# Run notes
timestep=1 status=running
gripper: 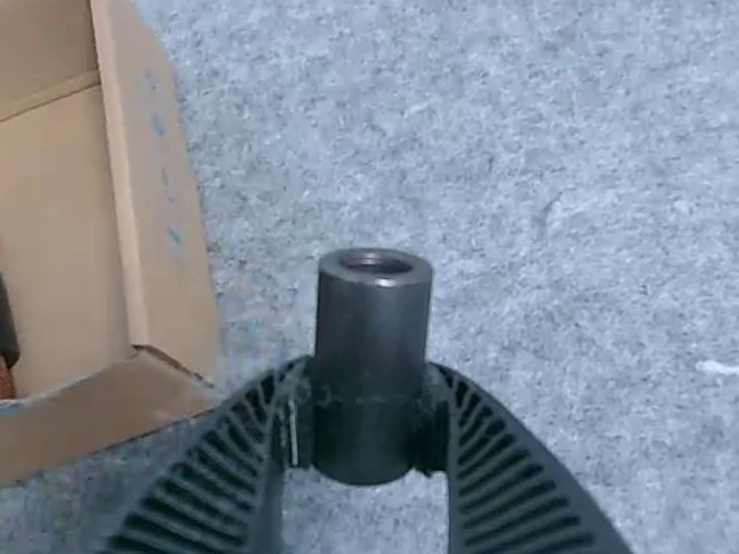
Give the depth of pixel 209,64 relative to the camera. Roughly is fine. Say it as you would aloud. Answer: Twenty-eight centimetres.
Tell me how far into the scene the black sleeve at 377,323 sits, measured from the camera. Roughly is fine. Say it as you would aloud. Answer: Eleven centimetres.
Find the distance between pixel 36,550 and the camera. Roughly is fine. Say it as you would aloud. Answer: Twenty-one centimetres.
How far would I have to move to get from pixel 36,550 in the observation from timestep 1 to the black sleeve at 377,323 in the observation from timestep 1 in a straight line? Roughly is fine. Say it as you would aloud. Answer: Sixteen centimetres.
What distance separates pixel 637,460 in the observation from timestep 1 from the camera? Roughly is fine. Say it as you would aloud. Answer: Eighteen centimetres.
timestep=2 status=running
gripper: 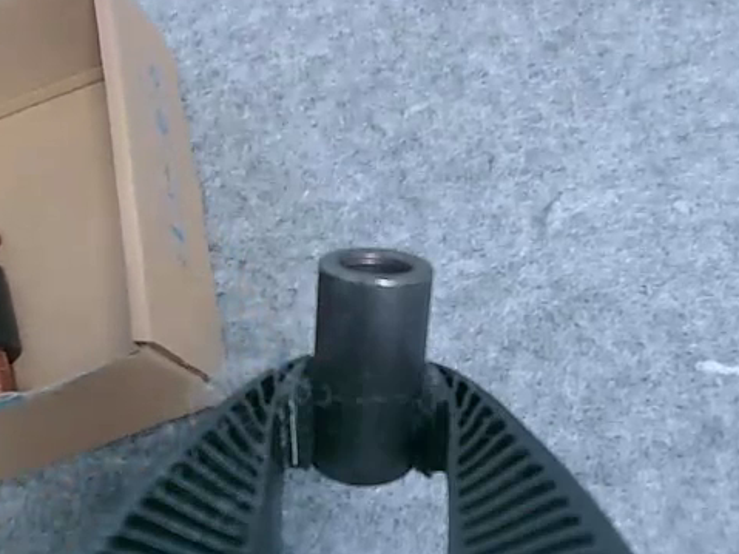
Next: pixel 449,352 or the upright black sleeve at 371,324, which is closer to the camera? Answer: The upright black sleeve at 371,324.
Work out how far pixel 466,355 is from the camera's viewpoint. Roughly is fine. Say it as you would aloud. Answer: Twenty centimetres.
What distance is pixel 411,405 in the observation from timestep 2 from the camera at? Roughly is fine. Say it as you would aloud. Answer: Twelve centimetres.
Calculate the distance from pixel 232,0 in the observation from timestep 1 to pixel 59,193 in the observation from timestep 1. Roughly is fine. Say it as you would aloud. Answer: Eleven centimetres.
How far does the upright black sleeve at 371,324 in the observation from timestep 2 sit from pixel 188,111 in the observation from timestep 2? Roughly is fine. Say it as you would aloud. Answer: Nineteen centimetres.
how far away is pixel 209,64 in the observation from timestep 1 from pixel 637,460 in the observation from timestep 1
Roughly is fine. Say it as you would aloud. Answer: Twenty-one centimetres.
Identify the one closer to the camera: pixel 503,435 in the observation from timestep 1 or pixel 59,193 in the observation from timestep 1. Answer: Pixel 503,435 in the observation from timestep 1.
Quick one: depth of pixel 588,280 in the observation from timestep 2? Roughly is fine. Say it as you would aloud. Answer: Twenty centimetres.
